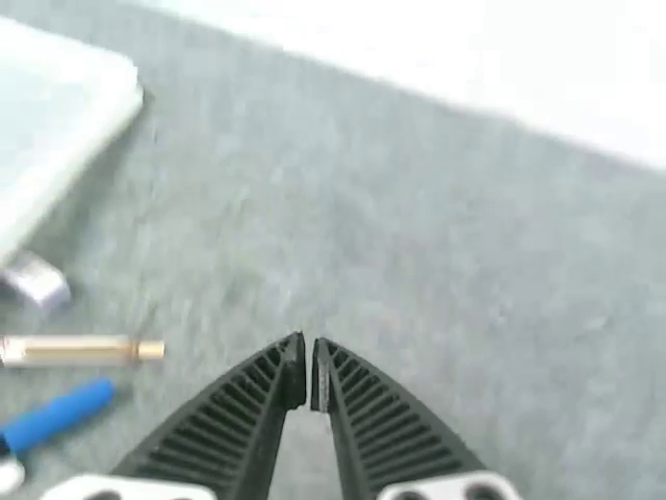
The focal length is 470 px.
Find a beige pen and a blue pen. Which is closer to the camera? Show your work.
Beige pen: pixel (82, 350), depth ≈ 21.8 cm
Blue pen: pixel (58, 415), depth ≈ 19.4 cm
Comparison: 19.4 < 21.8
Answer: blue pen
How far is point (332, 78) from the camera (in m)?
0.41
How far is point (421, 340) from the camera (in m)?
0.26
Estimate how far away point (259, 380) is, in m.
0.11
